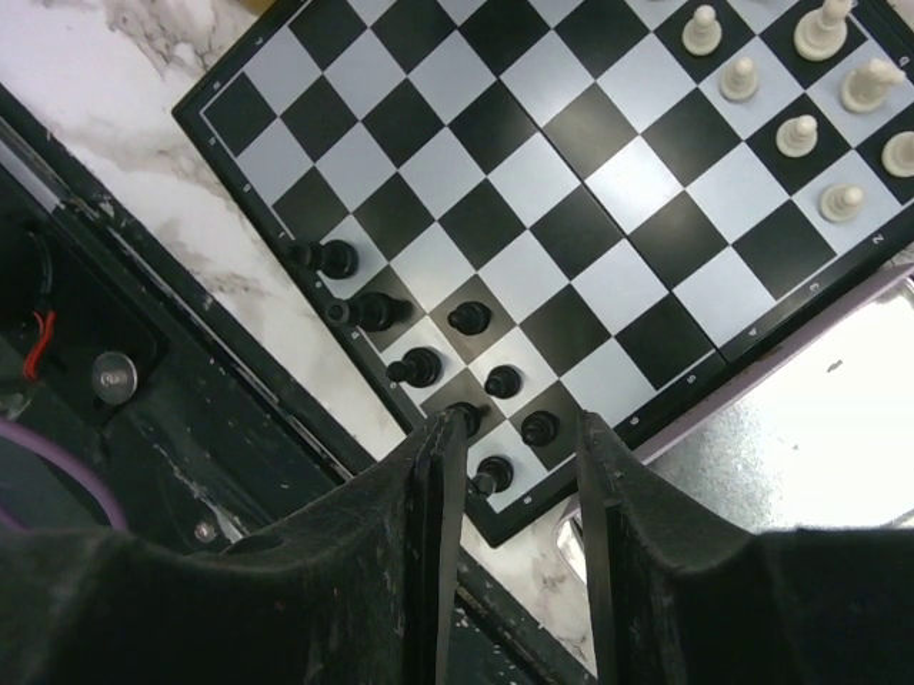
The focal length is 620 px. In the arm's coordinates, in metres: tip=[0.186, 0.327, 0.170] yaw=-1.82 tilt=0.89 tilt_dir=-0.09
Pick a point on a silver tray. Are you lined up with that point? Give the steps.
Silver tray: at (900, 421)
Going straight down, the gripper lands at: (587, 387)
Gap right in the image ≈ 0.136 m
Gap up in the image ≈ -0.016 m
Image right, in the arm's axes = (cos(yaw), sin(yaw)) = (cos(-1.82), sin(-1.82)) = (-0.247, -0.969)
Image up, in the arm's axes = (-sin(yaw), cos(yaw)) = (0.969, -0.247)
Move = gap right * image right + gap up * image up = 0.136 * (-0.247, -0.969) + (-0.016) * (0.969, -0.247) = (-0.049, -0.128) m
New position = tip + move = (0.186, 0.327) + (-0.049, -0.128) = (0.137, 0.199) m
Length of the move = sqrt((-0.049)^2 + (-0.128)^2) = 0.137 m
Lined up (within 0.02 m)? 0.137 >= 0.02, so no
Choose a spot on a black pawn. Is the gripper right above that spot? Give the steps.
Black pawn: at (539, 428)
Going straight down, the gripper lands at: (587, 387)
Gap right in the image ≈ -0.022 m
Gap up in the image ≈ -0.019 m
Image right, in the arm's axes = (cos(yaw), sin(yaw)) = (cos(-1.82), sin(-1.82)) = (-0.247, -0.969)
Image up, in the arm's axes = (-sin(yaw), cos(yaw)) = (0.969, -0.247)
Move = gap right * image right + gap up * image up = -0.022 * (-0.247, -0.969) + (-0.019) * (0.969, -0.247) = (-0.013, 0.026) m
New position = tip + move = (0.186, 0.327) + (-0.013, 0.026) = (0.173, 0.353) m
Length of the move = sqrt((-0.013)^2 + 0.026^2) = 0.029 m
Lined up (within 0.02 m)? 0.029 >= 0.02, so no
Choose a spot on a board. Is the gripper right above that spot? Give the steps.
Board: at (497, 139)
Going straight down, the gripper lands at: (587, 387)
Gap right in the image ≈ -0.041 m
Gap up in the image ≈ 0.115 m
Image right, in the arm's axes = (cos(yaw), sin(yaw)) = (cos(-1.82), sin(-1.82)) = (-0.247, -0.969)
Image up, in the arm's axes = (-sin(yaw), cos(yaw)) = (0.969, -0.247)
Move = gap right * image right + gap up * image up = -0.041 * (-0.247, -0.969) + 0.115 * (0.969, -0.247) = (0.122, 0.011) m
New position = tip + move = (0.186, 0.327) + (0.122, 0.011) = (0.308, 0.338) m
Length of the move = sqrt(0.122^2 + 0.011^2) = 0.122 m
Lined up (within 0.02 m)? 0.122 >= 0.02, so no
